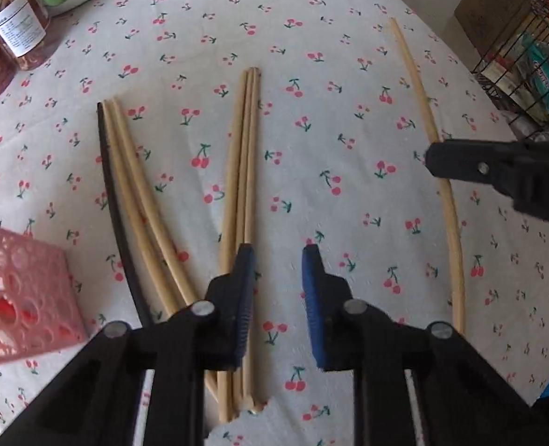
pixel <411, 174> observed depth ... 7 in
pixel <432, 271> range from camera ... 7 in
z offset pixel <401, 315> from pixel <221, 333> ... 4 in
direct distance pixel <432, 271>–pixel <369, 262> ... 2 in
